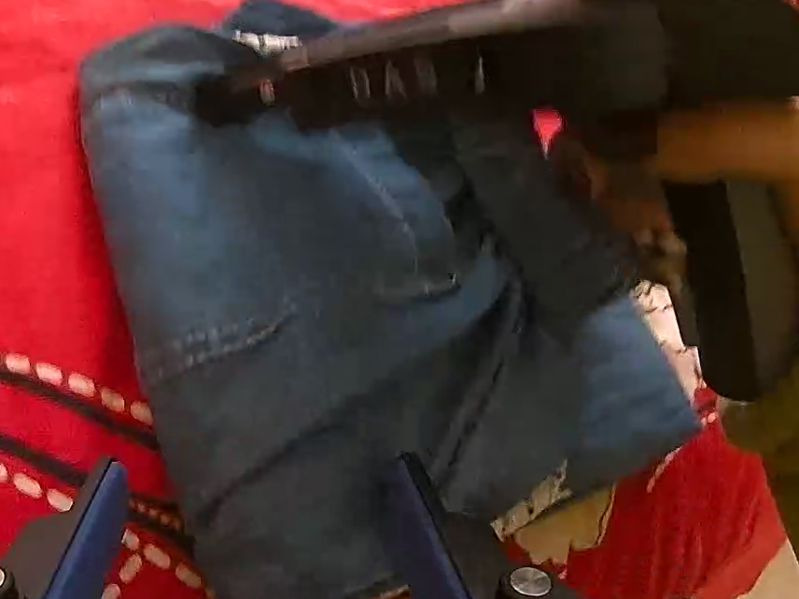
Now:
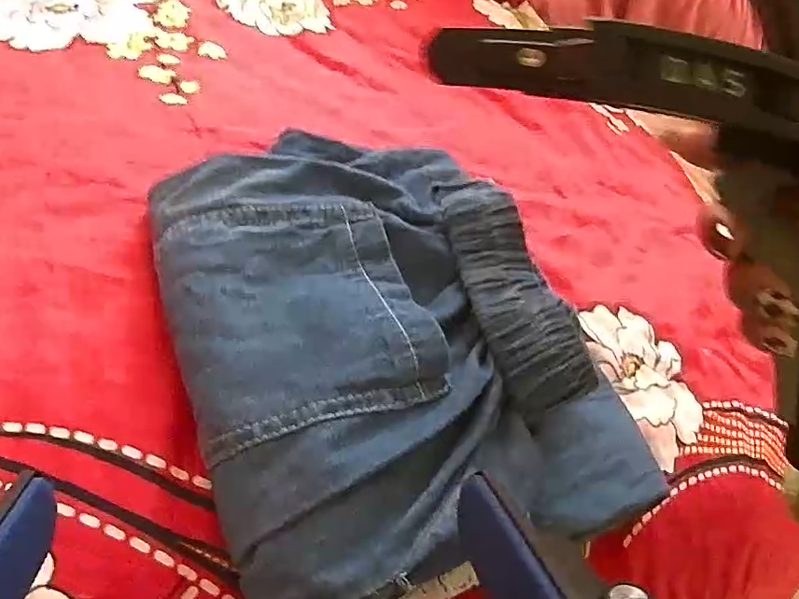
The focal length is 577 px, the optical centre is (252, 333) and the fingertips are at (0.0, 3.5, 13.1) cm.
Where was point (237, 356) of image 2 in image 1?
[186, 245]
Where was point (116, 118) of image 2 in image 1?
out of view
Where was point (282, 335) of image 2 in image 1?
[243, 220]
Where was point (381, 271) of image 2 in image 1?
[365, 144]
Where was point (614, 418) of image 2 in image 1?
[639, 339]
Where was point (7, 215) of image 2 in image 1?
out of view
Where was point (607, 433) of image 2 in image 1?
[634, 355]
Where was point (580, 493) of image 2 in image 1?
[609, 425]
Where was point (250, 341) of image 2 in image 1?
[203, 228]
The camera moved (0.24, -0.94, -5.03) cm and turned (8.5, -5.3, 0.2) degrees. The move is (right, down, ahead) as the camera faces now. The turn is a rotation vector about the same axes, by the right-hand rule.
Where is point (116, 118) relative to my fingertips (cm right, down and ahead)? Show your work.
Match in image 1: out of view, so can't triangulate
Estimated depth ≈ 31.2 cm
Right of the camera ≈ -7.9 cm
Down from the camera ≈ -12.4 cm
From the fingertips = (right, down, depth) - fingertips = (-7.9, -12.4, 31.2) - (0.0, 3.5, 13.1) = (-7.9, -15.9, 18.1) cm
Between the fingers? no
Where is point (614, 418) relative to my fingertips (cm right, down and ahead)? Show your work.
Match in image 1: (639, 339)
Lens distortion: significant, but it mostly cancels in the depth
Corrected for the turn = (639, 339) rotated by (-8.5, 5.3, -0.2) degrees = (728, 427)
Parallax in x = 728 - 614 = 114 px
Pixels from centre = 728 - 252 = 476 px
Depth = (focal length * move right - pixels from centre * move ahead) / parallax = (577 * 0.24 - 476 * (-5.03)) / 114 = (138.48 - (-2394.28)) / 114 = 2532.76 / 114 = 22.2 cm
Right of the camera ≈ 16.4 cm
Down from the camera ≈ 3.9 cm
From the fingertips = (right, down, depth) - fingertips = (16.4, 3.9, 22.2) - (0.0, 3.5, 13.1) = (16.4, 0.4, 9.1) cm
Between the fingers? no
